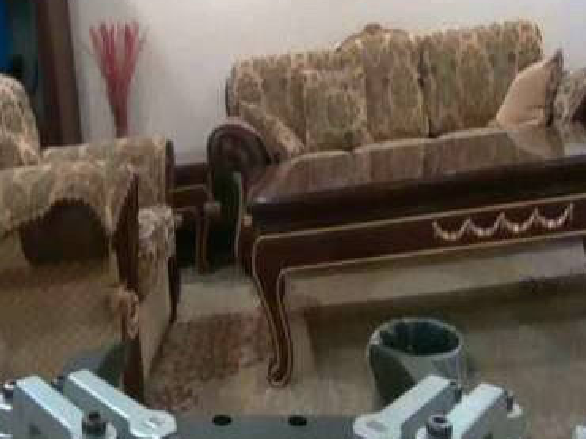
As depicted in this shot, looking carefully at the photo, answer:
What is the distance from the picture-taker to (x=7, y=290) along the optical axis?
150.4 centimetres

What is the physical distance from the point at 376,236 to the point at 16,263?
1.133 meters

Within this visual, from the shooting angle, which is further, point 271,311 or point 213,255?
point 213,255

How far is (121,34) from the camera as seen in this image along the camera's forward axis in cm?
345.5

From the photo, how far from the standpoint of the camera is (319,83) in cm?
325.2

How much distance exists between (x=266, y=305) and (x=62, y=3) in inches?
101.87

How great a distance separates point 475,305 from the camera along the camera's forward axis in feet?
7.429

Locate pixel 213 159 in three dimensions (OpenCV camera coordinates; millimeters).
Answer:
(-453, -255, 2801)

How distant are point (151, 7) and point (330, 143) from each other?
1.496 meters

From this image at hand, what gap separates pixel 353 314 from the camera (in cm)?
230.4

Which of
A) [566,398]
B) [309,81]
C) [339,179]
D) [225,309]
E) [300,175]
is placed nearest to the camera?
[566,398]

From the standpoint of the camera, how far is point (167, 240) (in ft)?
6.512

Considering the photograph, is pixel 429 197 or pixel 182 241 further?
pixel 182 241

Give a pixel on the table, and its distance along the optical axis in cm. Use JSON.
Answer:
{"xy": [471, 198], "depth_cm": 175.7}

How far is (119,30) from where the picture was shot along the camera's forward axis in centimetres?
345.9

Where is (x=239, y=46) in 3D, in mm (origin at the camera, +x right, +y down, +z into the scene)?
(-388, -931, 3591)

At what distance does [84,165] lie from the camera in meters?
1.404

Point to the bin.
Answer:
[414, 354]

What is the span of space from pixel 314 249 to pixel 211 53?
218.2 cm
